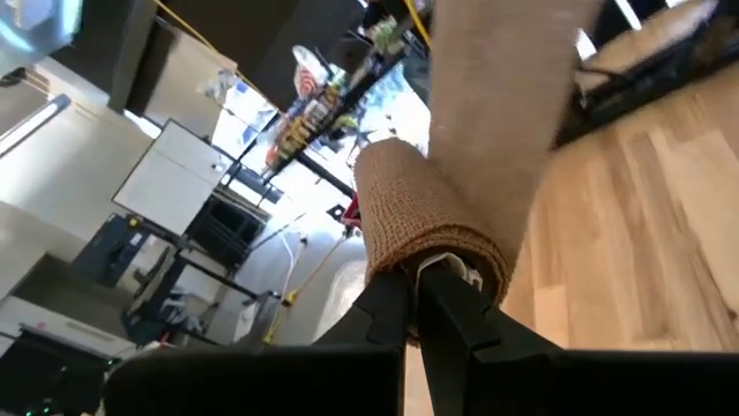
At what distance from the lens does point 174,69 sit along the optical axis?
12.847 feet

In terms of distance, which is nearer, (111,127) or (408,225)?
(408,225)

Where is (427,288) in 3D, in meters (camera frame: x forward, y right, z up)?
(0.085, 0.013, -0.017)

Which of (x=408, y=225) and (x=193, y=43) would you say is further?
(x=193, y=43)

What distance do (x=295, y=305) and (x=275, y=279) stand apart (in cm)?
81.1

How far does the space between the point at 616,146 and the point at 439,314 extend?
0.515 meters

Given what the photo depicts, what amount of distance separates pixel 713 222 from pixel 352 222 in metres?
2.422

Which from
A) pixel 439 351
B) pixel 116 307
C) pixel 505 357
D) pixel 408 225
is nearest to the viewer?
pixel 505 357

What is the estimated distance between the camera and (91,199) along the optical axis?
4.140 m

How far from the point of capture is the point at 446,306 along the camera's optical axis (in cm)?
7.4

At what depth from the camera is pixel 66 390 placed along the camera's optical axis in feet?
8.972

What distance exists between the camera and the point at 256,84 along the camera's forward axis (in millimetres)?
3674

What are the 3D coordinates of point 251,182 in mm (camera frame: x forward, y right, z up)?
(4862, -1585, 394)

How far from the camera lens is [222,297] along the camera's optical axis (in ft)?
15.431

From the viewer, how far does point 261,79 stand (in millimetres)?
3627

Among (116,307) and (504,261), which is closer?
(504,261)

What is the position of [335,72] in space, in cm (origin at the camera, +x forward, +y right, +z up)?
(281.1, -28.1, 105.6)

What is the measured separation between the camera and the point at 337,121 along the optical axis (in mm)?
2308

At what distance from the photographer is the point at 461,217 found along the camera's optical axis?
0.346 ft

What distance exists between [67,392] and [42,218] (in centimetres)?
212.8

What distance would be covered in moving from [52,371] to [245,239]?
96.03 inches

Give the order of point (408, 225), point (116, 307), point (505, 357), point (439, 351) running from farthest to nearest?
point (116, 307) > point (408, 225) > point (439, 351) > point (505, 357)

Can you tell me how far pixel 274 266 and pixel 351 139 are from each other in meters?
1.632
